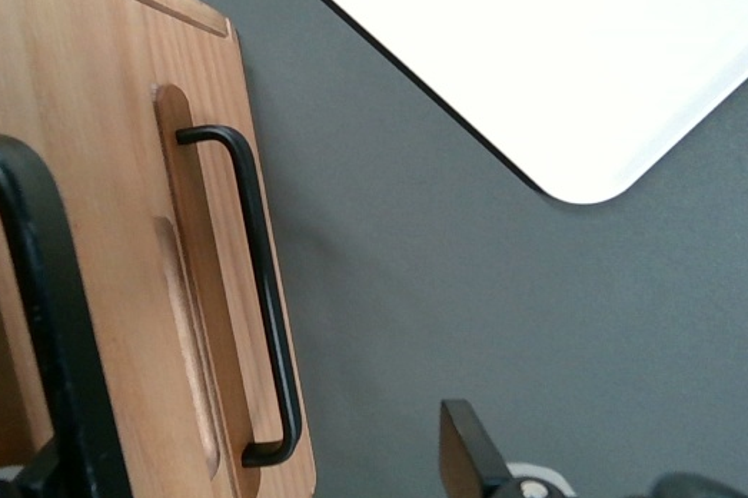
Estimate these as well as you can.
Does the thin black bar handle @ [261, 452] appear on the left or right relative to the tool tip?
It's left for the thin black bar handle @ [261, 452].
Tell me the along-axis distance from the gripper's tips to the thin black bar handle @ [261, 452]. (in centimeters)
10.9cm in the pointing direction.
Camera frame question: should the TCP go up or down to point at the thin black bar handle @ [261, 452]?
Go down.
